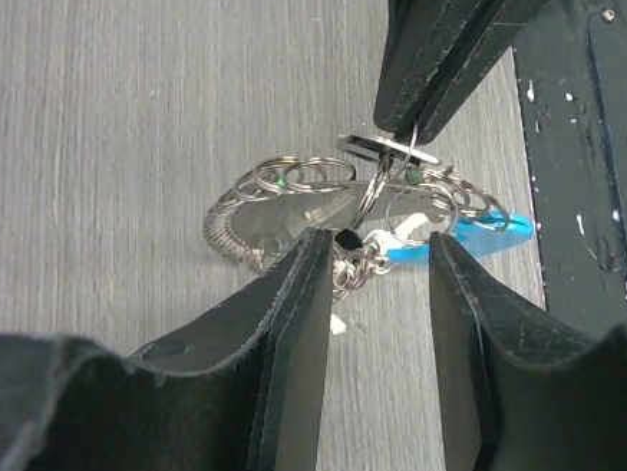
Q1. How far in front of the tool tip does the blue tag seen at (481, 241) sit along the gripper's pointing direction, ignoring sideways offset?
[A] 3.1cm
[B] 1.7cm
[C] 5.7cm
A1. [A]

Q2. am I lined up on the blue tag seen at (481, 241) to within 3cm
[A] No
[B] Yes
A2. [A]

